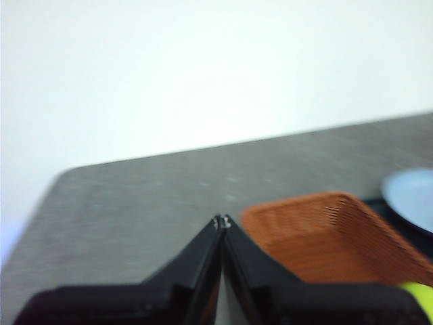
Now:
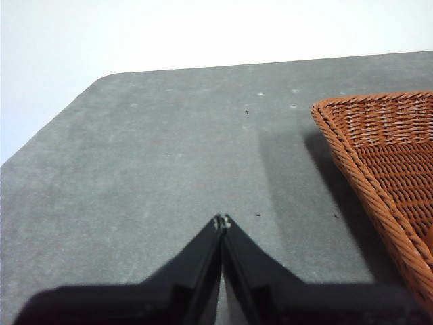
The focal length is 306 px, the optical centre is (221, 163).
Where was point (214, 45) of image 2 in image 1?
[161, 138]
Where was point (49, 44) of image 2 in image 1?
[7, 149]
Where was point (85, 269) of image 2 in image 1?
out of view
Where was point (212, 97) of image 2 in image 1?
[163, 191]
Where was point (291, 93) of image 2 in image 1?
[228, 183]
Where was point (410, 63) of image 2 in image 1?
[319, 144]
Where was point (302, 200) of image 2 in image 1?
hidden
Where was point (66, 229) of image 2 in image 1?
out of view
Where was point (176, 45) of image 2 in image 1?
[127, 141]
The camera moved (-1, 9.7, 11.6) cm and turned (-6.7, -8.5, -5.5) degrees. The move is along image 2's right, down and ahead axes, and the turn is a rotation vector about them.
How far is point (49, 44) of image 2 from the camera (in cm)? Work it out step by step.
Same point in image 1: (7, 149)
Lens distortion: small
With the camera's turn undone = (7, 149) rotated by (6.7, 8.5, 5.5) degrees = (70, 98)
Parallax in y = 98 - 44 = 54 px
Pixels from centre = 98 - 163 = -65 px
Depth = (focal length × move down - pixels from centre × move ahead) / parallax = (306 × 9.7 - (-65) × 11.6) / 54 = (2968.2 - (-754)) / 54 = 3722.2 / 54 = 68.9 cm
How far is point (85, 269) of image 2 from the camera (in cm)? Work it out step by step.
Same point in image 1: out of view, so can't triangulate
Depth by eye ≈ 26.0 cm
